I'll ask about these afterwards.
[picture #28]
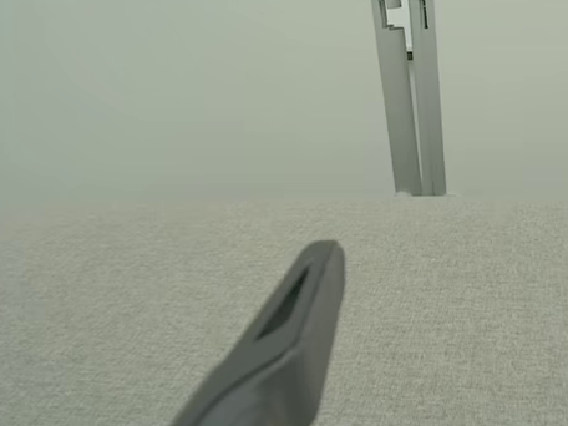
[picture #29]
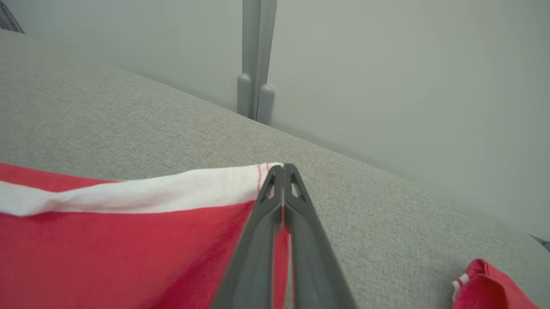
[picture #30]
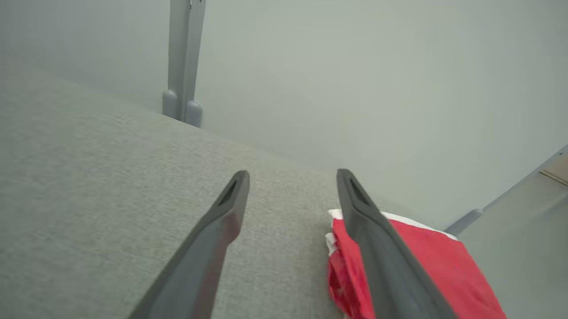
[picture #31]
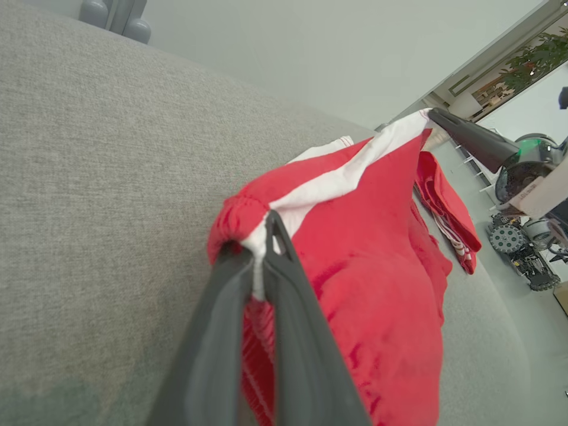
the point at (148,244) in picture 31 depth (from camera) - 13.4cm
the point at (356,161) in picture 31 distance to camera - 24.3cm
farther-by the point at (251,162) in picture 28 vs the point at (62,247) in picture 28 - 40.4cm
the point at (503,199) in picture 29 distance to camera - 51.8cm
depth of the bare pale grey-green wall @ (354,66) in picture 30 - 49.0cm
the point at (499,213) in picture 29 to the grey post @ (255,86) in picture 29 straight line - 74.4cm
